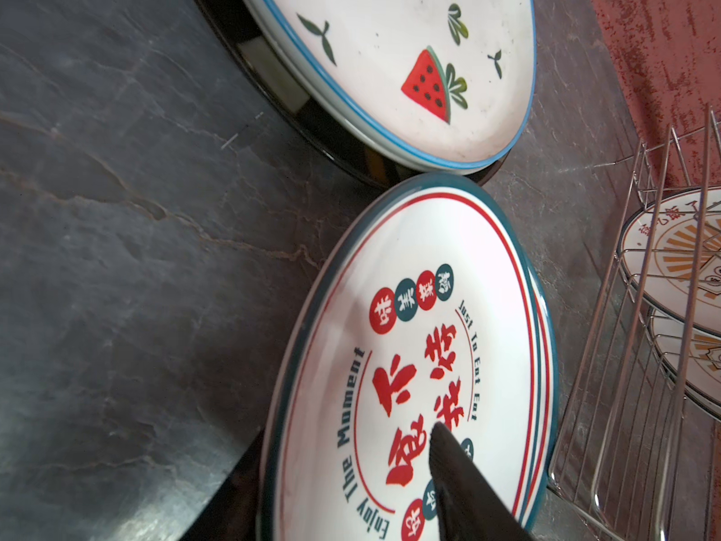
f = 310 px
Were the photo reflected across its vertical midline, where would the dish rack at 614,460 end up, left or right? Left.
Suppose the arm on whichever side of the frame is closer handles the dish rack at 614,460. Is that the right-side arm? Yes.
